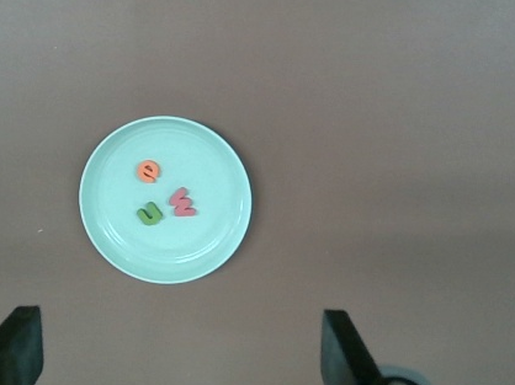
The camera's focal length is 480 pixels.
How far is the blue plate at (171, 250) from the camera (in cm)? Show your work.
Actual size: about 19.8 cm
Edge pixels: (79, 200), (250, 200)
Apparent size = 250 - 79 = 171 px
Depth = focal length * actual size / apparent size = 480 * 19.8 / 171 = 55.6 cm
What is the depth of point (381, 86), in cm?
54.1
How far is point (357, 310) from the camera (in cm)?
58.1
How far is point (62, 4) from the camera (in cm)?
54.5
